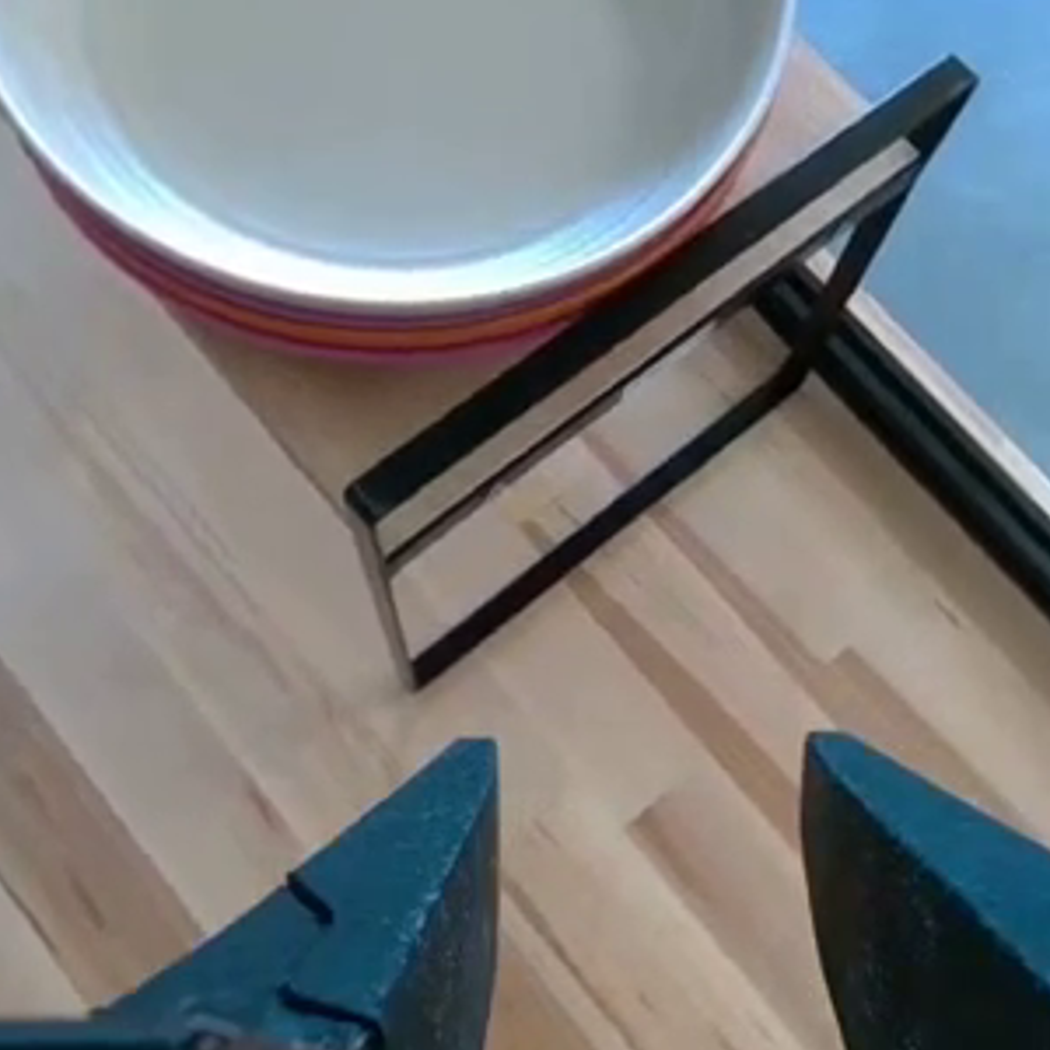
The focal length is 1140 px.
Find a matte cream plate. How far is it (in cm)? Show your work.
Pixel: (393, 134)
Endpoints: (22, 136), (750, 136)
Size in pixels = 750 - 22 = 728 px
True size ~ 16.5 cm
Distance = focal length * true size / size in pixels = 1140 * 16.5 / 728 = 25.8 cm
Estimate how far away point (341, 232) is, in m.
0.264
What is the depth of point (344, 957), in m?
0.064
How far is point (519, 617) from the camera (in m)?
0.434
